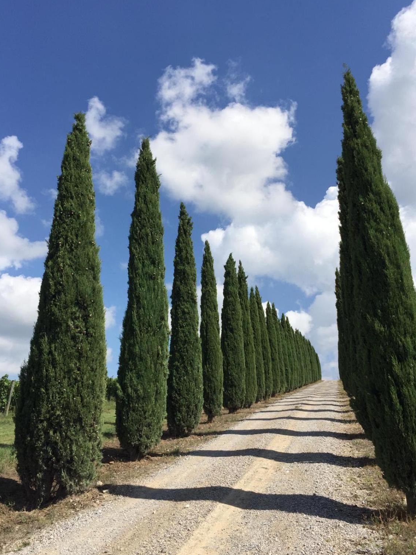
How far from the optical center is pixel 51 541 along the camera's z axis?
15.6ft

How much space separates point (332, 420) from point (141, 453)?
9285mm

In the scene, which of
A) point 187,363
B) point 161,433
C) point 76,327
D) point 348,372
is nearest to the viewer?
point 76,327

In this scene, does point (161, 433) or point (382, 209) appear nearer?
point (382, 209)

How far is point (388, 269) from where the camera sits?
5.52m

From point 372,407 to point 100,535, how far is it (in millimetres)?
4270

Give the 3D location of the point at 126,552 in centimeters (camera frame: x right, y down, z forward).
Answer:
(-98, 331, 427)

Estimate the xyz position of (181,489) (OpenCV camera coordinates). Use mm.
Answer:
(-497, 3990, 6702)

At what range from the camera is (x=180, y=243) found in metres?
14.9

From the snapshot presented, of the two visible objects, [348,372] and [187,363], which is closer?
[187,363]

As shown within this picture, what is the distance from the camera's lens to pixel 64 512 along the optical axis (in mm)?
5818

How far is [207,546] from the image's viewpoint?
435 centimetres

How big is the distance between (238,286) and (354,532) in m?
22.6

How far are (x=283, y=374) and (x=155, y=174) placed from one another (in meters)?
28.5

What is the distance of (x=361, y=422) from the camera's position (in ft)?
28.5

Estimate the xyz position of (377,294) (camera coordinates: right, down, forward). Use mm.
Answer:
(2629, 264, 5536)

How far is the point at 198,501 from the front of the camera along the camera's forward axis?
592 centimetres

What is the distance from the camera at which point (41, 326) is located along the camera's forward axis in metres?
6.89

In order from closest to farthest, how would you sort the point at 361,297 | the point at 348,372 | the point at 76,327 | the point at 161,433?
1. the point at 361,297
2. the point at 76,327
3. the point at 161,433
4. the point at 348,372

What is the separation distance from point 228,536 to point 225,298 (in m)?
17.8

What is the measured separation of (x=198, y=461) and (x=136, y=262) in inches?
222

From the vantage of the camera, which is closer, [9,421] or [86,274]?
[86,274]

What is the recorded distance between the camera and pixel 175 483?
23.5 feet
